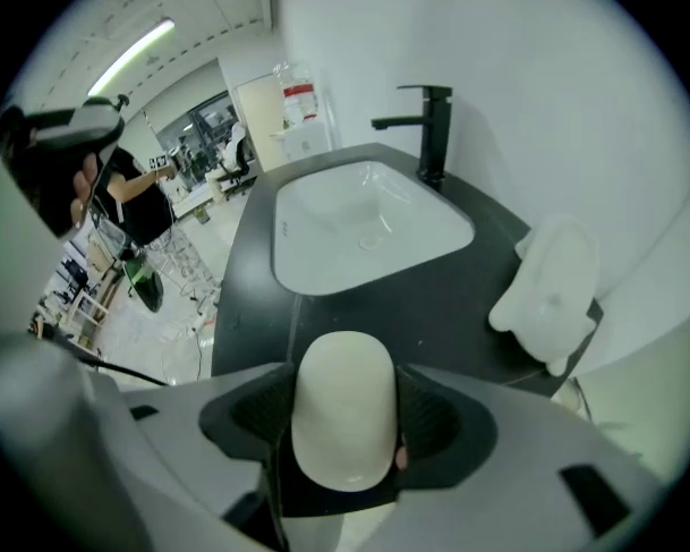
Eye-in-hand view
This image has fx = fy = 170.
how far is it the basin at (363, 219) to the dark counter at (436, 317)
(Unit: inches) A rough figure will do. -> I get 15 inches.
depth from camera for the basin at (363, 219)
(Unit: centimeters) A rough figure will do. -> The depth is 47 centimeters.
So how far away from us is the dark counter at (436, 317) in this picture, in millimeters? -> About 144 millimeters.
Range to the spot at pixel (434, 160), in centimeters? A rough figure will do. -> About 28 centimeters.
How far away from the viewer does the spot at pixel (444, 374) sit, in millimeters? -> Maybe 62 millimeters.
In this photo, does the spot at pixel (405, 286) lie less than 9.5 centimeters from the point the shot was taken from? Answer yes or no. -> no
